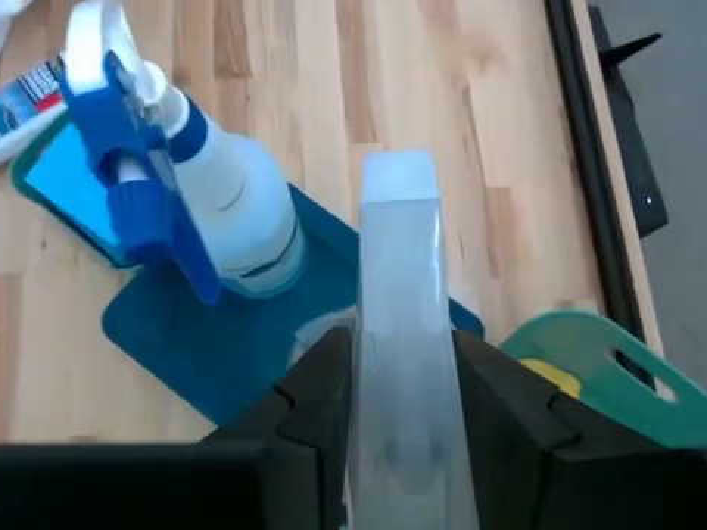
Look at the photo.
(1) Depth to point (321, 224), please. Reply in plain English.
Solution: The estimated depth of point (321, 224) from the camera is 0.419 m.
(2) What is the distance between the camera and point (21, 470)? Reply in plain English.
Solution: Judging by eye, point (21, 470) is 0.035 m from the camera.
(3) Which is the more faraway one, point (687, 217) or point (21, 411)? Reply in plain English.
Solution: Comparing how far point (687, 217) and point (21, 411) are from the camera, the farther is point (687, 217).
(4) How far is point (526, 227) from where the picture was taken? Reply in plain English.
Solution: The camera is separated from point (526, 227) by 0.462 m.
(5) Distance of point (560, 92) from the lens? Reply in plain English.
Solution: The image puts point (560, 92) at a depth of 0.495 m.
